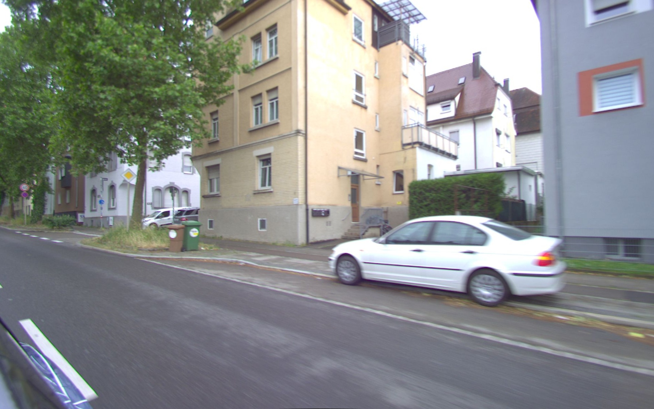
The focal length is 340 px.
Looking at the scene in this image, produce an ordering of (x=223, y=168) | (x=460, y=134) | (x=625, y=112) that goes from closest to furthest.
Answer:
(x=625, y=112) < (x=223, y=168) < (x=460, y=134)

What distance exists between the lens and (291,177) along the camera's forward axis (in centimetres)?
1607

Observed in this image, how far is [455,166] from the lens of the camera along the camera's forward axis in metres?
24.1

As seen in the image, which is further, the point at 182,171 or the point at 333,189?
the point at 182,171

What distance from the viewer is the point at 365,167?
65.5 ft

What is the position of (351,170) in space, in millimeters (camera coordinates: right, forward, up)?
(1519, 17500, 1621)

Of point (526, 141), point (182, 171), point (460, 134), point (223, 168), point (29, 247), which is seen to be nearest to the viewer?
point (29, 247)

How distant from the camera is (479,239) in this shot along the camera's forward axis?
6.91 m

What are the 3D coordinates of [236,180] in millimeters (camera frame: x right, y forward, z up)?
(-4740, 18975, 1223)

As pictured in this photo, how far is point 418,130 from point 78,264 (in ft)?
55.5

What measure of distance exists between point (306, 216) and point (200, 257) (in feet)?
20.2

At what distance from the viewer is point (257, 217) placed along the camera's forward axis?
691 inches

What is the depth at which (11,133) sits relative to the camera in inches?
994

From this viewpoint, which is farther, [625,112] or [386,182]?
[386,182]

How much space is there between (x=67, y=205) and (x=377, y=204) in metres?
40.9

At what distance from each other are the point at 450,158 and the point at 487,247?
19.2 m

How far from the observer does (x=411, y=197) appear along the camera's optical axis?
57.8 feet

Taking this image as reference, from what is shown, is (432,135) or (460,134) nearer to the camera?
(432,135)

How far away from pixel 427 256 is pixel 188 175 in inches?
1298

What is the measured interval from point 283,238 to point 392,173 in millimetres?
8227

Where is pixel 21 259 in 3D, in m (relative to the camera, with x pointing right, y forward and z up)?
(-9.68, 10.94, -1.74)

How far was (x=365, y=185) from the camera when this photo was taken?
1992 cm

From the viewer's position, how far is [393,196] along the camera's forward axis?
20461 millimetres
